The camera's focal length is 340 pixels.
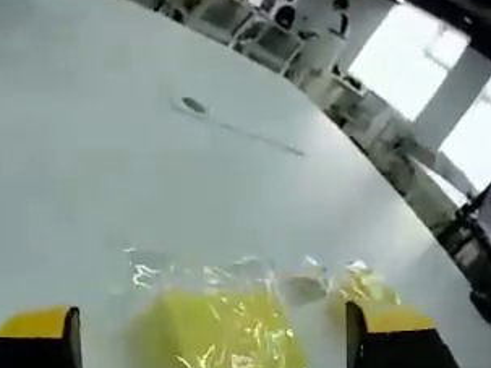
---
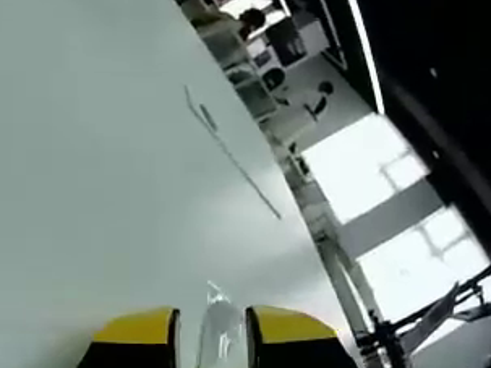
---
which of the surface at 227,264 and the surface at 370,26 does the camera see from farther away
The surface at 370,26 is further.
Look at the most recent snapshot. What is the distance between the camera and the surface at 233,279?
0.24 m.
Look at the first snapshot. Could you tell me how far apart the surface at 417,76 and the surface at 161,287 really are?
5.54 m
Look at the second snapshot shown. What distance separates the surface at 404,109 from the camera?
Somewhere near 4.99 m.
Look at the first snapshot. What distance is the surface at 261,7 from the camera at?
3.51 m from the camera.
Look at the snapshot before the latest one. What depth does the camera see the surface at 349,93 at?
It's 4.72 m away.
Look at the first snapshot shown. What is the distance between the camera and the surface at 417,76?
About 4.71 m.
